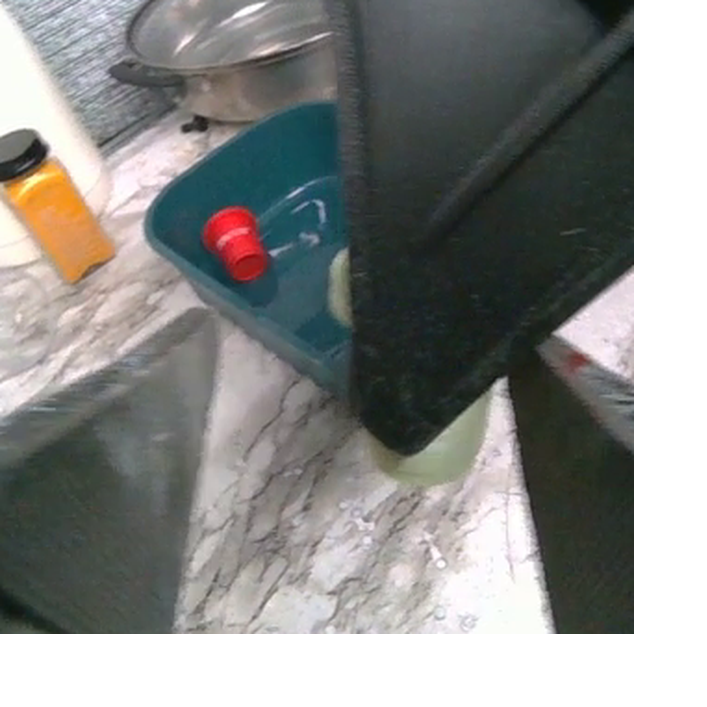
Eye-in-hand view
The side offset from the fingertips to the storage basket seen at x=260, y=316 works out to 4.6 centimetres to the left.
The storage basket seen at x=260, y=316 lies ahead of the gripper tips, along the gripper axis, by 11.8 centimetres.
